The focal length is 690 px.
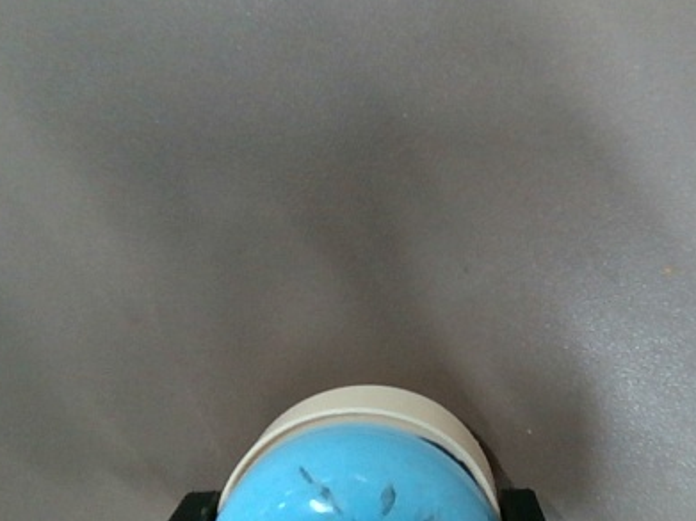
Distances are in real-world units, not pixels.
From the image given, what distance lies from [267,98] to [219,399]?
70 millimetres

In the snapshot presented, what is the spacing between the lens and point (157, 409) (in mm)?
167

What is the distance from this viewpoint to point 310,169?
0.512 feet

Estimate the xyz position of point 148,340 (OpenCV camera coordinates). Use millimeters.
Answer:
(-47, 19, 166)

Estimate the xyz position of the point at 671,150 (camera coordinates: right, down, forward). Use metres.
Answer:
(0.069, -0.024, 0.142)

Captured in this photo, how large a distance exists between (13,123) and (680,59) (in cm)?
15.1

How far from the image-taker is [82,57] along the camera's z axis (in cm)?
16.3

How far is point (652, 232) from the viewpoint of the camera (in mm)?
144

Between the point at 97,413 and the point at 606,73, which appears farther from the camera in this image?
the point at 97,413

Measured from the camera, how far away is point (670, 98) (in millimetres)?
141

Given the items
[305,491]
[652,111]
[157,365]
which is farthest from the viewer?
[157,365]

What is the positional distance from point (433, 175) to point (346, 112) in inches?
0.94

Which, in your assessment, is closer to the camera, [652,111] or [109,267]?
[652,111]

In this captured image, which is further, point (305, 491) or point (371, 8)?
point (371, 8)

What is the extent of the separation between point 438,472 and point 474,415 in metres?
0.033

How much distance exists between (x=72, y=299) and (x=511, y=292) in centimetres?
10.3

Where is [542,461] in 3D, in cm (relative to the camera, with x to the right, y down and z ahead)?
(4.4, 4.6, 15.2)

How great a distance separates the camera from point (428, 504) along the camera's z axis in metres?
0.119

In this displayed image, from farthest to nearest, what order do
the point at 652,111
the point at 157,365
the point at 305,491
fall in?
1. the point at 157,365
2. the point at 652,111
3. the point at 305,491

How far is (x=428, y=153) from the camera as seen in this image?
15.1 centimetres

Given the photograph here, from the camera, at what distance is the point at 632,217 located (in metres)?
0.144

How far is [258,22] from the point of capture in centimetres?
15.6
